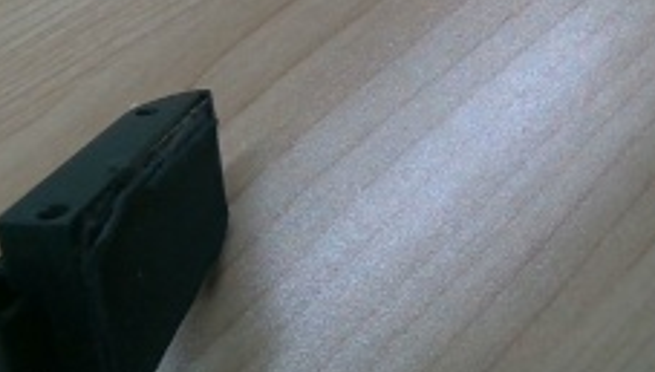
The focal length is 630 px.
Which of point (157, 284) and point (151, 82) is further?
point (151, 82)

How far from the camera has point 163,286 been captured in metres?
0.083

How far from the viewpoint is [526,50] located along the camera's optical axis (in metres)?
0.112

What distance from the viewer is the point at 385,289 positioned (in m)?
0.101

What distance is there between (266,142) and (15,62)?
5.0 centimetres

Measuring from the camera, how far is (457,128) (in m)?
0.109

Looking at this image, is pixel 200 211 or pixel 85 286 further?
pixel 200 211

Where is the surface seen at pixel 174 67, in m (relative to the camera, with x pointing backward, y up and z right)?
(-0.120, 0.022, -0.028)

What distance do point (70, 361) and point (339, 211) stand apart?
46 millimetres

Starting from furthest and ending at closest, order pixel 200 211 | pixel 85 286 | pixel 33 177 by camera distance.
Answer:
pixel 33 177 > pixel 200 211 > pixel 85 286

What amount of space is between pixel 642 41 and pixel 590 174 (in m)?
0.030

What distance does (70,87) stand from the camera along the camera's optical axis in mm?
121

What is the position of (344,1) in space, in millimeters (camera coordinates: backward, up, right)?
(-121, 36, 4)

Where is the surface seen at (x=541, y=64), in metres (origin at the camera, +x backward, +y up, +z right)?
(-0.111, 0.023, 0.040)

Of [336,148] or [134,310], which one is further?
[336,148]

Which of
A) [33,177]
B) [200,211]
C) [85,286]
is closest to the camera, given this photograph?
[85,286]

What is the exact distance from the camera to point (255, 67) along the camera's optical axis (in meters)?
0.118

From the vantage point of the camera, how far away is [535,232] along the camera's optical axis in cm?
10.1

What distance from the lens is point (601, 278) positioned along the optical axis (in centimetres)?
9.7

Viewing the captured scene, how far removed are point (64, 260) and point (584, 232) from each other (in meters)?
0.075

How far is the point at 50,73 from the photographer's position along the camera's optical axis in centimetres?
12.3

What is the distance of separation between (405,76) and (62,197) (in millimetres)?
63

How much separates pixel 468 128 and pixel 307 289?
0.039m
